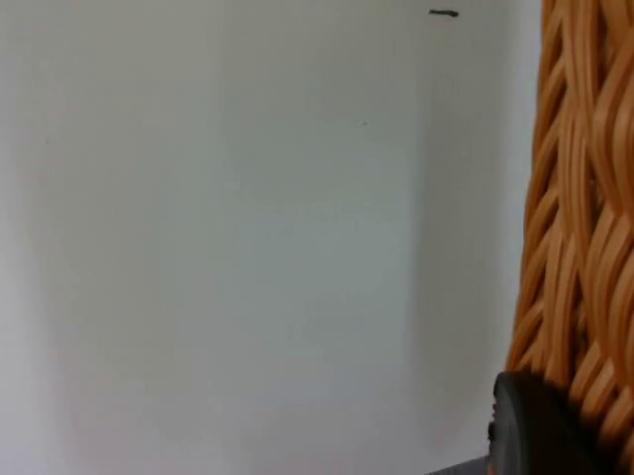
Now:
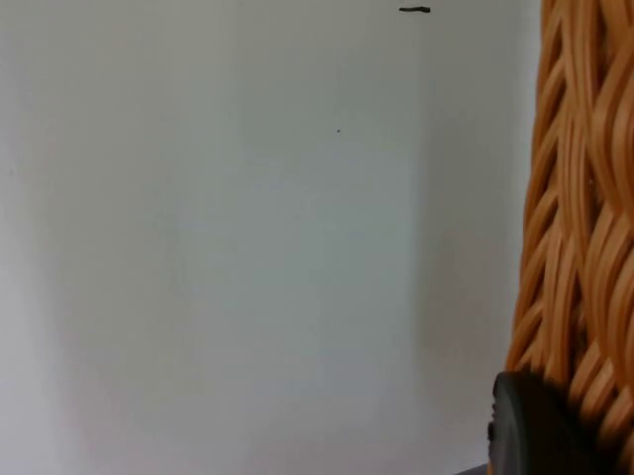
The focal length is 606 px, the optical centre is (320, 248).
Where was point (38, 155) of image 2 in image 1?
[78, 126]
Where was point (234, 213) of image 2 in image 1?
[262, 196]
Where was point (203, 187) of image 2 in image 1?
[234, 168]
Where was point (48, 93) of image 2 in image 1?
[92, 64]
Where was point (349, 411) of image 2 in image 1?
[356, 399]
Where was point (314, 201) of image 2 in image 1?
[339, 189]
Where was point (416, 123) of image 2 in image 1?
[441, 119]
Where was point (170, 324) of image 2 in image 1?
[192, 302]
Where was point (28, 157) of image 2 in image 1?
[68, 127]
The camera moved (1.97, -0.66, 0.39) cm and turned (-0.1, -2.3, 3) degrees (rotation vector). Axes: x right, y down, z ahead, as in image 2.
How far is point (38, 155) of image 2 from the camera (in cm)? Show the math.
In image 1: (78, 126)
Lens distortion: small
Corrected for the turn = (78, 126) rotated by (0.1, 2.3, -3) degrees = (100, 139)
Disparity in x = 100 - 38 = 62 px
Pixels from centre = 100 - 320 = -220 px
Depth = (focal length · move right - pixels from centre · move ahead) / disparity = (606 · 1.97 - (-220) · 0.39) / 62 = (1193.82 - (-85.8)) / 62 = 1279.62 / 62 = 20.6 cm
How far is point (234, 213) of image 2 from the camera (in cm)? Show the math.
In image 1: (262, 196)
Lens distortion: small
Corrected for the turn = (262, 196) rotated by (0.1, 2.3, -3) degrees = (284, 198)
Disparity in x = 284 - 234 = 50 px
Pixels from centre = 284 - 320 = -36 px
Depth = (focal length · move right - pixels from centre · move ahead) / disparity = (606 · 1.97 - (-36) · 0.39) / 50 = (1193.82 - (-14.04)) / 50 = 1207.86 / 50 = 24.2 cm
